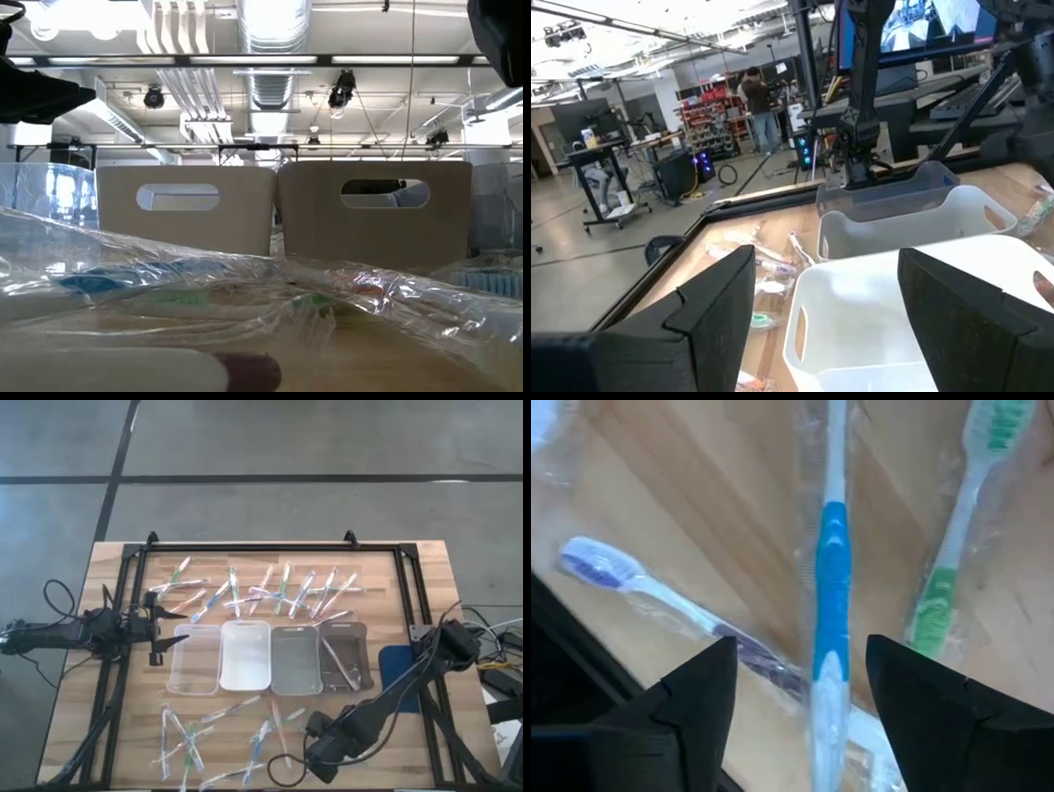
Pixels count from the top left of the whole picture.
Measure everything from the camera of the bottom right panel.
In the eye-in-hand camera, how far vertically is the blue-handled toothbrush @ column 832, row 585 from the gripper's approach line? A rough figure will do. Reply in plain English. In the wrist view, the vertical jog that puts the tool tip in line with the blue-handled toothbrush @ column 832, row 585 is 2 cm up.
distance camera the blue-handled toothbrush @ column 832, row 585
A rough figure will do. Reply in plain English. Measured from the camera, the blue-handled toothbrush @ column 832, row 585 is 11 cm away.
